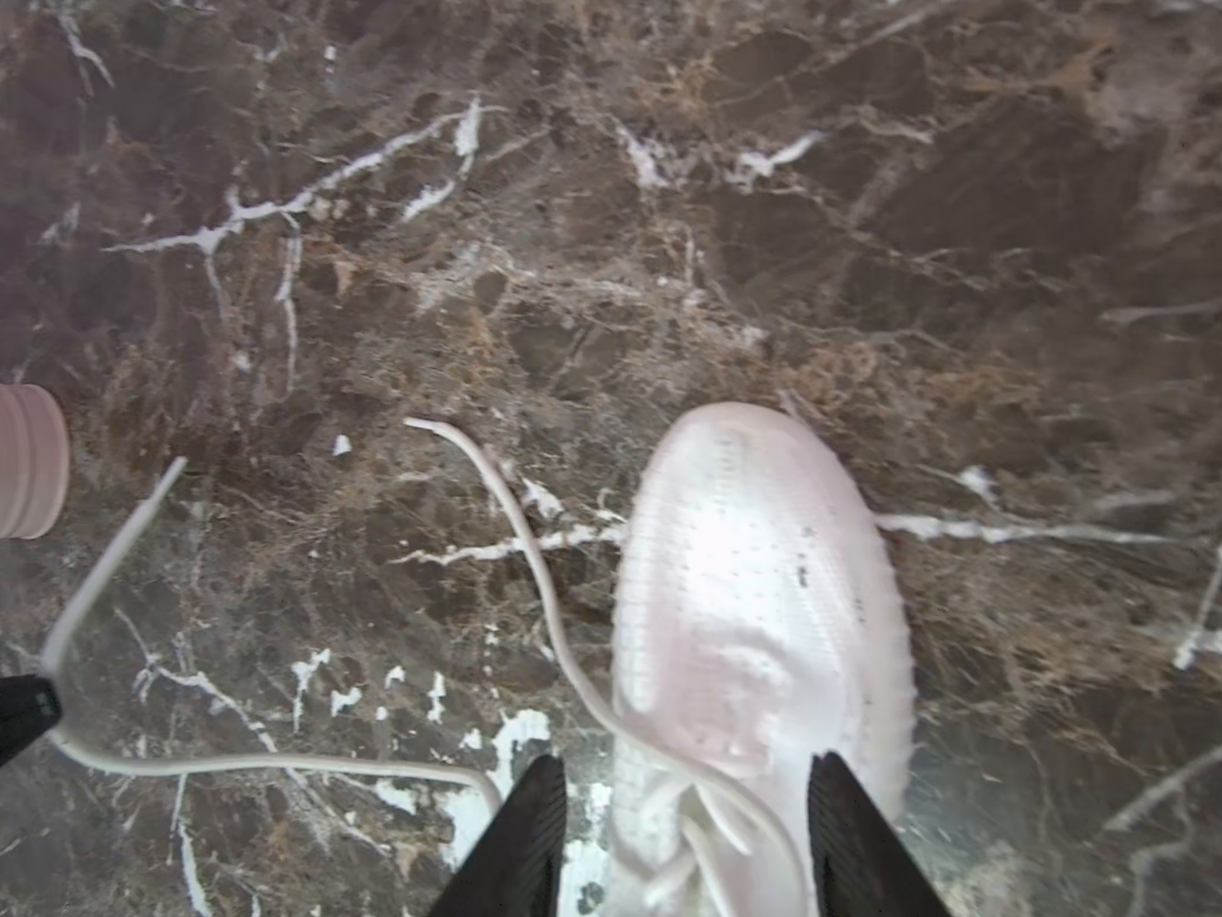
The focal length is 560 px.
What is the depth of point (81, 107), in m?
0.338
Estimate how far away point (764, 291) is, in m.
0.188
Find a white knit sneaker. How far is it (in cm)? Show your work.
Position in the image: (761, 623)
Opposite edges: (613, 680), (912, 694)
Size in the image = √((912 − 613)² + (694 − 680)²) = 299 px
Physical size ≈ 8.6 cm
Distance = focal length × physical size / size in the image = 560 × 8.6 / 299 = 16.1 cm
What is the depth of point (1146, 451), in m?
0.151
